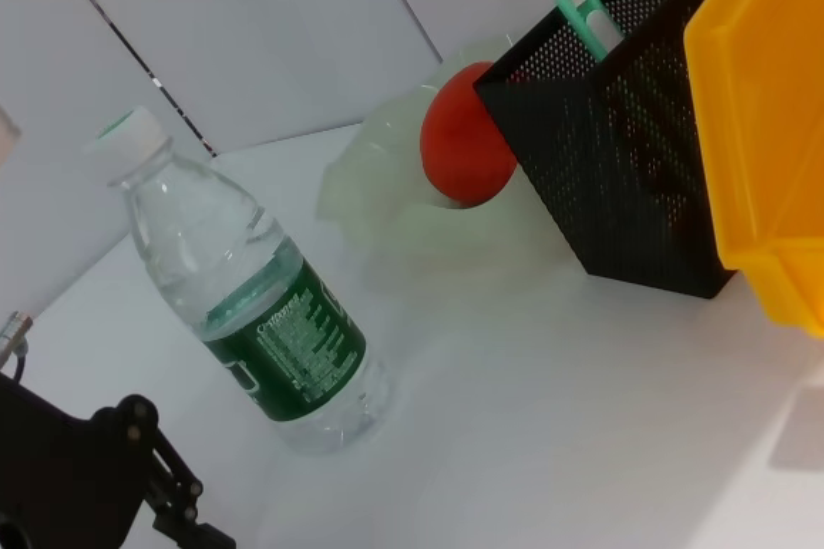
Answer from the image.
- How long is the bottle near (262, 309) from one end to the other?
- 17.7 centimetres
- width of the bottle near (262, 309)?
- 5.8 centimetres
